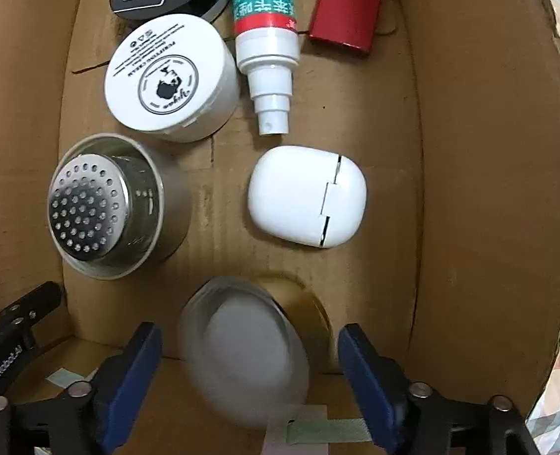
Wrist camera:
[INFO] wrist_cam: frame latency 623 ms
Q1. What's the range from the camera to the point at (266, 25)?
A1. 12.9 centimetres

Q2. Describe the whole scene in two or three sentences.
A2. A camera looks down into a cardboard box holding several small items, including a round white container with a black emblem, a metal piece with a perforated top, a rounded white case, a tube with a white nozzle and a red object. Near the bottom is a blurry, pale round object, with dark gripper fingers on either side of it. A bit of patterned surface shows outside the box at the right.

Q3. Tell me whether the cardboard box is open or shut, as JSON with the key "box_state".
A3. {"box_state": "open"}

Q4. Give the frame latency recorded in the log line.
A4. 623 ms

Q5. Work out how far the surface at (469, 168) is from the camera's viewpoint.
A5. 10.5 centimetres

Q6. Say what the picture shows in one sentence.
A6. The picture shows a view down into a cardboard box of small items, with a gripper's dark fingers at the bottom edge.

